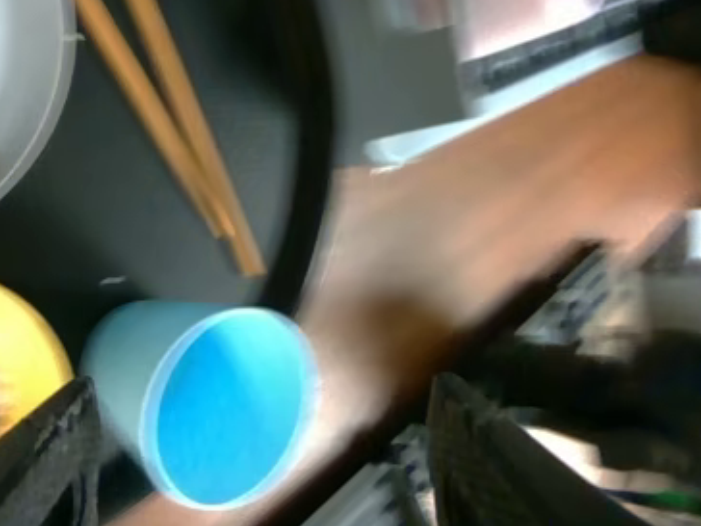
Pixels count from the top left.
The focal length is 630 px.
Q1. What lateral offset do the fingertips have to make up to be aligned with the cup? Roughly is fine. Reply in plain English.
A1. Something like 0.03 m left.

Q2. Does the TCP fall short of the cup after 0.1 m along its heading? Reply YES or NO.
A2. YES

